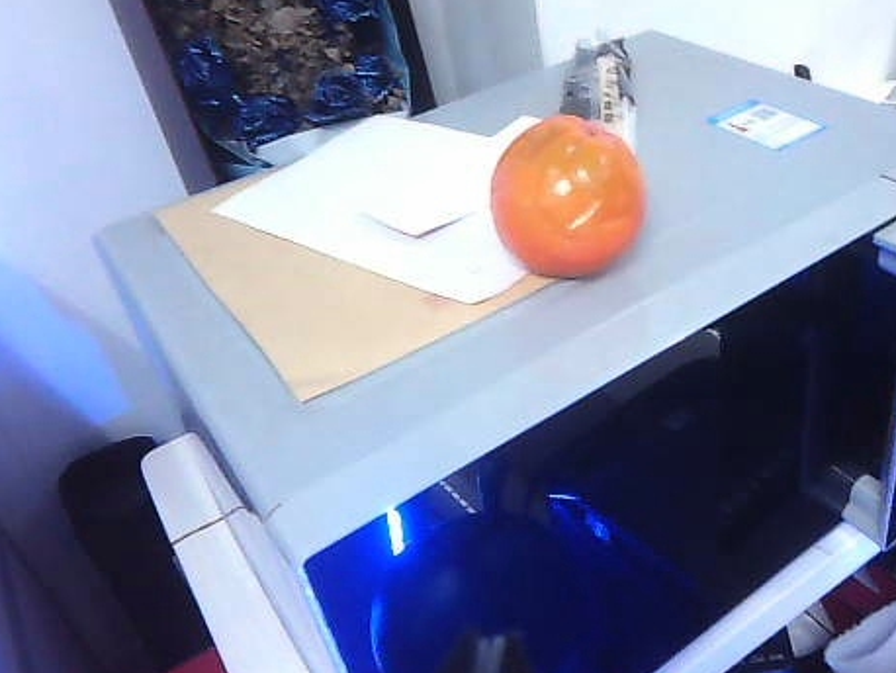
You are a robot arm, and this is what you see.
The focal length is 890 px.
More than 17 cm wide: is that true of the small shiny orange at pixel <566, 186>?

no

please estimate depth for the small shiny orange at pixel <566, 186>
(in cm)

40.7 cm

